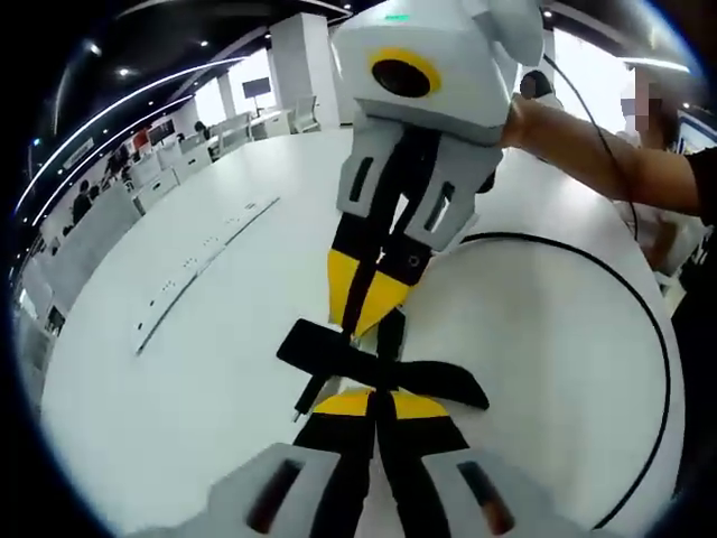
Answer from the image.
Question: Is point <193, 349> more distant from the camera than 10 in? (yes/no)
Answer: no

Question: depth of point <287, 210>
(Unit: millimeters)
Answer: Approximately 291 mm.

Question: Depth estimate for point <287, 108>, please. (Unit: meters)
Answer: 3.182 m, roughly.

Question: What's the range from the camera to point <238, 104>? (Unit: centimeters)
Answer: That's 355.4 cm.

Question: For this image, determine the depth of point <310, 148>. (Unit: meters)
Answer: It's about 0.512 m away.

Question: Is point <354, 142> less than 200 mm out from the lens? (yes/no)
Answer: yes

